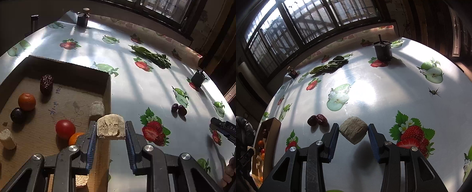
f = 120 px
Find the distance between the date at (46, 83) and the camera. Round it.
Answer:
approx. 20 cm
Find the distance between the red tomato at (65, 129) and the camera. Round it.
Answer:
approx. 16 cm
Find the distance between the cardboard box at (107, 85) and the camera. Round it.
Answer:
approx. 25 cm
